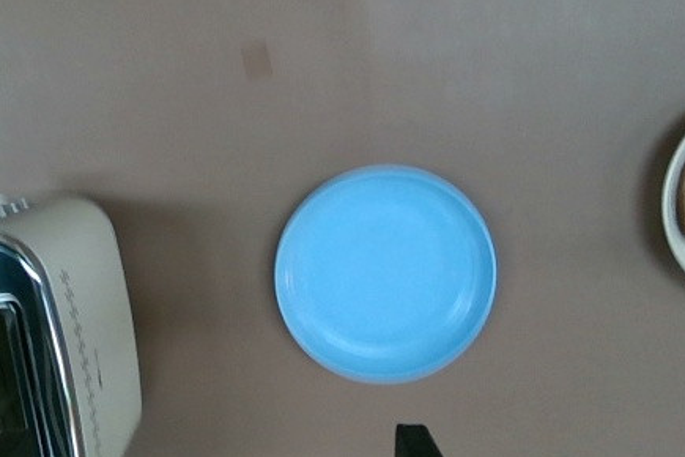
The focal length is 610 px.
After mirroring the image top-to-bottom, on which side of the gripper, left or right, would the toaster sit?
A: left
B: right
A
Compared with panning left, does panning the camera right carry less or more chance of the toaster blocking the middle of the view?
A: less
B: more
A
